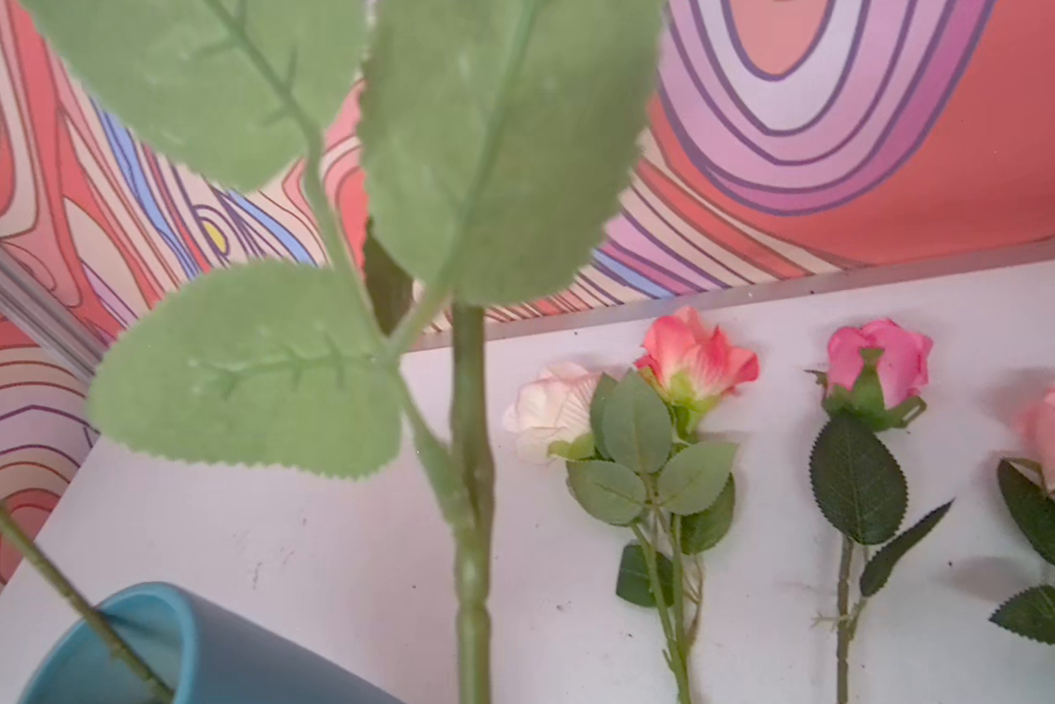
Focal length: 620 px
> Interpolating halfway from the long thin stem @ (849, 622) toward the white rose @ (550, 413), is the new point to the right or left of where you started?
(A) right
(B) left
B
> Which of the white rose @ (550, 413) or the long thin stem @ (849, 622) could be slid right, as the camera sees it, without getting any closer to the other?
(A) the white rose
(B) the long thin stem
B
